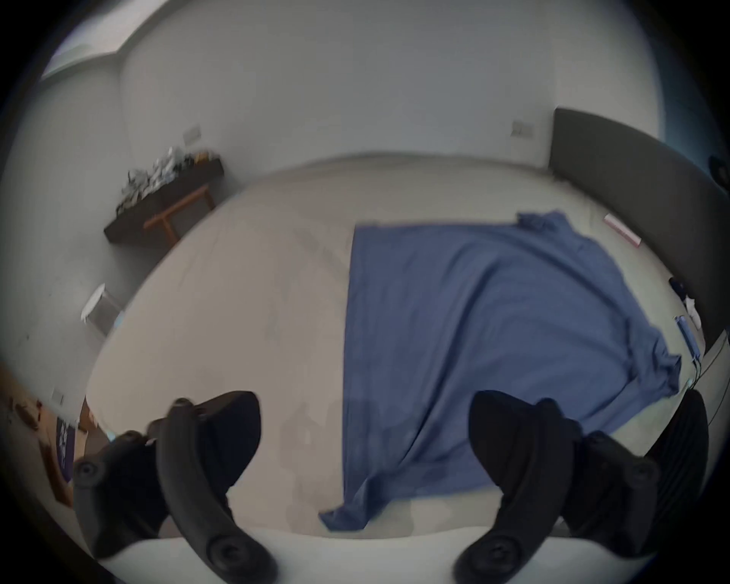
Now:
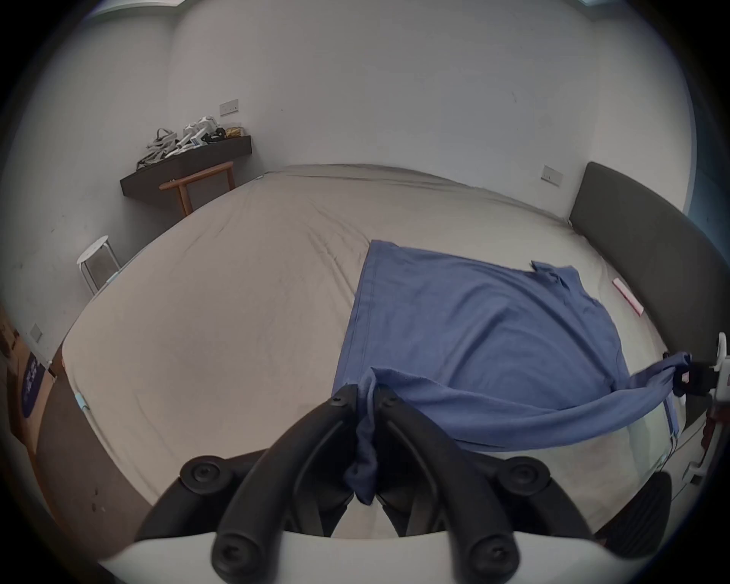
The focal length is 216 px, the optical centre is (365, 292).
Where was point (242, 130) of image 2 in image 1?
[210, 153]
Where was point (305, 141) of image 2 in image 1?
[273, 149]
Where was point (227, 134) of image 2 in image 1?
[196, 160]
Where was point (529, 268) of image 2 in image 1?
[515, 219]
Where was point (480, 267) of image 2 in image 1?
[465, 227]
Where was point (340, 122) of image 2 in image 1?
[302, 122]
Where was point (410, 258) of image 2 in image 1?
[395, 233]
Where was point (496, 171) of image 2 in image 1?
[465, 135]
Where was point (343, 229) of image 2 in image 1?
[327, 221]
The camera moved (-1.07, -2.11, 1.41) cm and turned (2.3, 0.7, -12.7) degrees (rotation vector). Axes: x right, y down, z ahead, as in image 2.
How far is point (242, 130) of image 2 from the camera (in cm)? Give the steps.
Match in image 1: (210, 153)
Lens distortion: too large to triangulate
Estimated depth ~ 103.5 cm
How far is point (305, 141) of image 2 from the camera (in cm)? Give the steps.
Match in image 1: (273, 149)
Lens distortion: too large to triangulate
Estimated depth ~ 109.5 cm
